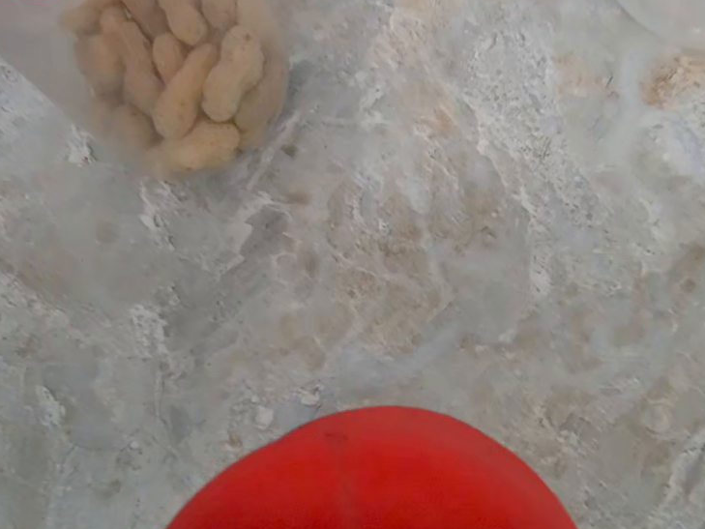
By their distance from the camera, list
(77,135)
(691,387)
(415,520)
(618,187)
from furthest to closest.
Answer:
(77,135) > (618,187) > (691,387) > (415,520)

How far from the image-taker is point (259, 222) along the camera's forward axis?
240 millimetres

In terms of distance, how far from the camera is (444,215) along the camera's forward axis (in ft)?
0.751

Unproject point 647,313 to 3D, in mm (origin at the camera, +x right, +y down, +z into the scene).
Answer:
(99, 15, 207)

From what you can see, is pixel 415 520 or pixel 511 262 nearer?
pixel 415 520

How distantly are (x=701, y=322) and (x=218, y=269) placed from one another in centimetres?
16.7

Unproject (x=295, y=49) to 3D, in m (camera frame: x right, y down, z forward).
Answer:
(-0.020, -0.075, 0.257)

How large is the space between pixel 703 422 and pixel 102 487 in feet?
0.652

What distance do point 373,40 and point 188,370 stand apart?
13.2 centimetres

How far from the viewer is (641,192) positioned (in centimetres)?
21.9

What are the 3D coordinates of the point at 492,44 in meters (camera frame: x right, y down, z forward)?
(0.053, -0.076, 0.244)

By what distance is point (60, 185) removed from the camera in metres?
0.258

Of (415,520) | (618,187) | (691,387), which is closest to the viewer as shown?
(415,520)

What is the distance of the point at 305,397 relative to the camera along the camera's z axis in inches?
8.69

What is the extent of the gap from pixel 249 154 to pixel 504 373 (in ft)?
0.389

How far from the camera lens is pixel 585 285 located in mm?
213

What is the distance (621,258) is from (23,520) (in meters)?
0.216

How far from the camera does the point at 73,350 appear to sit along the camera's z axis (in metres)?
0.240

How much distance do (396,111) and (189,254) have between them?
0.089 m

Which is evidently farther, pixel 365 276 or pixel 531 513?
pixel 365 276

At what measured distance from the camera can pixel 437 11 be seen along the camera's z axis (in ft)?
0.824

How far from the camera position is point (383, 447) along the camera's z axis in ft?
0.265

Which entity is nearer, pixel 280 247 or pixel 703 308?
pixel 703 308
